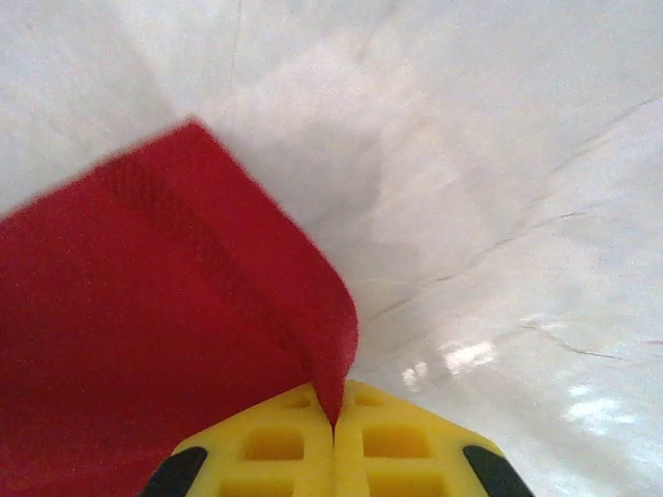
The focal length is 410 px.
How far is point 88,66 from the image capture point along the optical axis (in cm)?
10.0

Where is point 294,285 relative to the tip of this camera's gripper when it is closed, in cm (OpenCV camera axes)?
(-1.0, -2.6, 1.6)

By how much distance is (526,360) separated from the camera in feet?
0.38

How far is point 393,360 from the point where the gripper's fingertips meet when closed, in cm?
2.9

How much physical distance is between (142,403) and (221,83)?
0.296 feet

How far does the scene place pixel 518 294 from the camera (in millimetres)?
112

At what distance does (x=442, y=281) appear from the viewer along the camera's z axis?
111mm

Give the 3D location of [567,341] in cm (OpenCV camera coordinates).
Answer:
(6.9, 2.6, 11.5)

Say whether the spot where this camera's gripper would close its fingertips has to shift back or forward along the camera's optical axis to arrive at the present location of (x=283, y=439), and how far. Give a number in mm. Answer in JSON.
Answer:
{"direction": "back", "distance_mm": 21}

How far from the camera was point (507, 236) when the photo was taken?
0.11m

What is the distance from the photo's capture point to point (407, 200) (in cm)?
10.7

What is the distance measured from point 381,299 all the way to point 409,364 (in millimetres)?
21

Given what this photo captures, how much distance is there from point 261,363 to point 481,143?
8.3cm

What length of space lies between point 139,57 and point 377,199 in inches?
2.72

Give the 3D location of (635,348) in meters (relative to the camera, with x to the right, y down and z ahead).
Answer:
(0.089, 0.028, 0.116)

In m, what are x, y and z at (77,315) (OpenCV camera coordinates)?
(-0.069, 0.018, 0.111)

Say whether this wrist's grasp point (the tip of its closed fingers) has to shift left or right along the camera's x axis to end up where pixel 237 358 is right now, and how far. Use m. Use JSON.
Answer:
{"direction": "left", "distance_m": 0.026}

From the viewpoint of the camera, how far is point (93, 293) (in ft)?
0.36

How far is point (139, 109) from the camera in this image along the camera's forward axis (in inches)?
4.01

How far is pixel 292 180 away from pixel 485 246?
0.06 m

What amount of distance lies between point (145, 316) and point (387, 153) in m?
0.08

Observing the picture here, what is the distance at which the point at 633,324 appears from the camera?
11.4 centimetres
